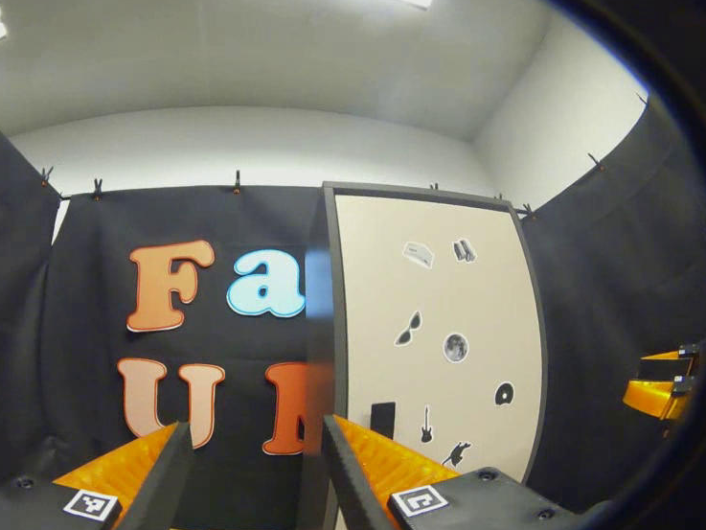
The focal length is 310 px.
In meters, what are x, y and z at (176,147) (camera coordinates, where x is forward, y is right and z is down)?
(1.672, -1.112, -0.943)

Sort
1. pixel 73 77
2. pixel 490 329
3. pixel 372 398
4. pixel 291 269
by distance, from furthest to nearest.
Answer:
1. pixel 73 77
2. pixel 291 269
3. pixel 490 329
4. pixel 372 398

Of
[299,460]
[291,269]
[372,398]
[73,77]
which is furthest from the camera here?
[73,77]

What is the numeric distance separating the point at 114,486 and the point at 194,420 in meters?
0.76

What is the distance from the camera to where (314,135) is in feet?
6.53

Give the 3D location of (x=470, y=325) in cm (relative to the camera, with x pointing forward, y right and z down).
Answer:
(40.3, 17.1, 8.9)

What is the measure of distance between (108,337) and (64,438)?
0.41m

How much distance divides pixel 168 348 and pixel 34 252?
577 mm

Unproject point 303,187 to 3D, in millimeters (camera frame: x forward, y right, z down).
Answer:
(1057, -166, -316)

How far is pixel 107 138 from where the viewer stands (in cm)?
150.1

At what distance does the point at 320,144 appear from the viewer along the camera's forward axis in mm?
1968

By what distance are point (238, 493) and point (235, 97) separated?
8.409 feet

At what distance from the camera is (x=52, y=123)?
1.36 metres

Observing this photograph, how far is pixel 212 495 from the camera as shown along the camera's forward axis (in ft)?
1.81

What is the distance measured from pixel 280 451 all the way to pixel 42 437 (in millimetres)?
707

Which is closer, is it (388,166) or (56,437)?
(56,437)

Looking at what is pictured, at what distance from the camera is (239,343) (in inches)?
29.09

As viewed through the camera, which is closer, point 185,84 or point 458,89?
point 185,84

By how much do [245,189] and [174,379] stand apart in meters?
0.75

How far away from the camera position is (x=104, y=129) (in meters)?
1.50

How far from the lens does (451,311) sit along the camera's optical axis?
411mm

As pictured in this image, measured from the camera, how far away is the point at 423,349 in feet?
1.25
